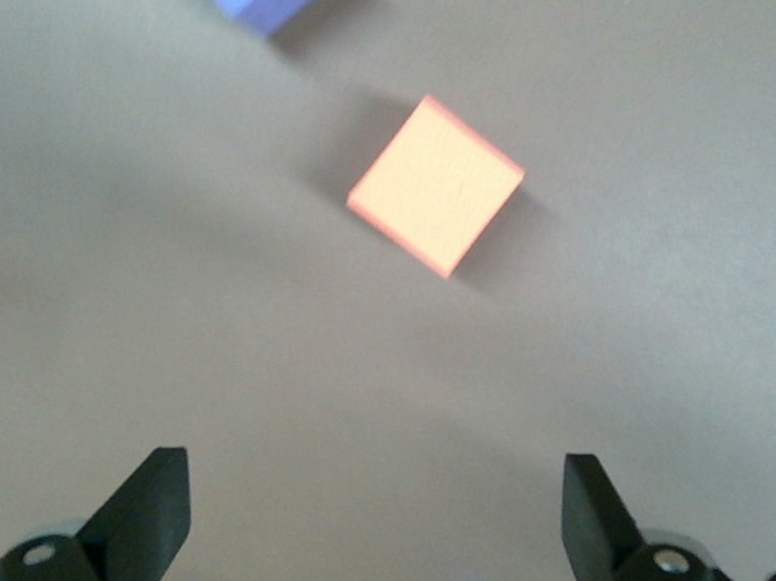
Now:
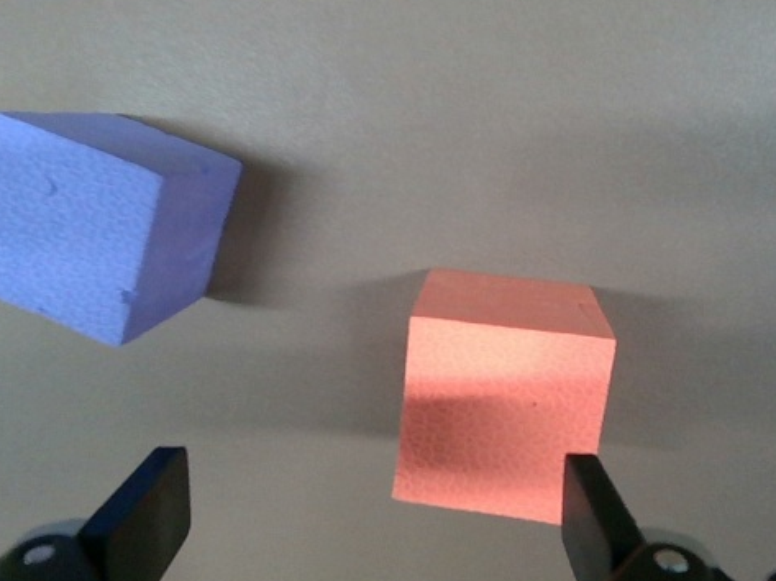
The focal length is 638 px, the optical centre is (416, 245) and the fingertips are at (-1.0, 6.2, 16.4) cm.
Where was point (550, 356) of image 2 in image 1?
[482, 163]
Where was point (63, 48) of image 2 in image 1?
out of view
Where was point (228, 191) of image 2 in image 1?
out of view
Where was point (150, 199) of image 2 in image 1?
out of view
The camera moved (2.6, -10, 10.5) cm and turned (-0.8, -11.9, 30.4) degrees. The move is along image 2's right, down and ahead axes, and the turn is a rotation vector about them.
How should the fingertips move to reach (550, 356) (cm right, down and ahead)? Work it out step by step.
In image 1: (482, 163)
Lens distortion: small
Corrected for the turn = (482, 163) rotated by (0.8, 11.9, -30.4) degrees = (559, 93)
Parallax in y = 93 - 356 = -263 px
Pixels from centre = 93 - 245 = -152 px
Depth = (focal length * move down - pixels from centre * move ahead) / parallax = (638 * (-10) - (-152) * 10.5) / (-263) = (-6380 - (-1596)) / (-263) = -4784 / (-263) = 18.2 cm
Right of the camera = (x - centre x) * depth / focal length = (550 - 416) * 18.2 / 638 = 3.8 cm
Down from the camera = (y - centre y) * depth / focal length = (356 - 245) * 18.2 / 638 = 3.2 cm
Offset = (right, down, depth) - fingertips = (3.8, 3.2, 18.2) - (-1.0, 6.2, 16.4) = (4.8, -3.0, 1.8) cm
Would closing now pinch that exact spot? no
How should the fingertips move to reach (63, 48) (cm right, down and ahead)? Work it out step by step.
In image 1: out of view, so can't triangulate
Depth by eye: about 24.9 cm
Right of the camera: about -14.0 cm
Down from the camera: about -7.8 cm
Offset = (right, down, depth) - fingertips = (-14.0, -7.8, 24.9) - (-1.0, 6.2, 16.4) = (-13.0, -14.0, 8.5) cm
Would closing now pinch that exact spot? no
